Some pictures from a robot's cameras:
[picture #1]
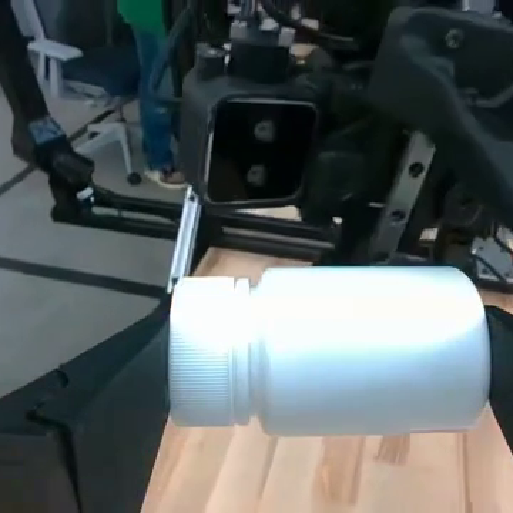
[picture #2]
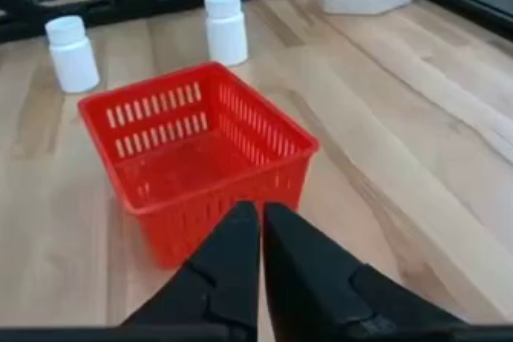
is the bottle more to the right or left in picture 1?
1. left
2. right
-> 2
